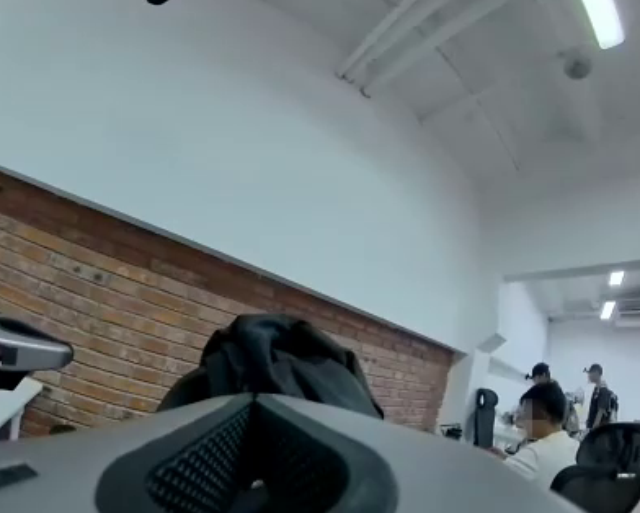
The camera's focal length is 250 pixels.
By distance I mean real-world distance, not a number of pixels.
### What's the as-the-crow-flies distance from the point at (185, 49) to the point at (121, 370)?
54.6 inches

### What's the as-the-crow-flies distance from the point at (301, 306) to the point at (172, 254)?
24.4 inches

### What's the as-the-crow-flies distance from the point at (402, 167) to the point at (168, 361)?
66.7 inches

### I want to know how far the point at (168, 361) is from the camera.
29.8 inches

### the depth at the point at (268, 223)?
37.7 inches

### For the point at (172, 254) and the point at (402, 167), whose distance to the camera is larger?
The point at (402, 167)

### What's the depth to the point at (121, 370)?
25.3 inches

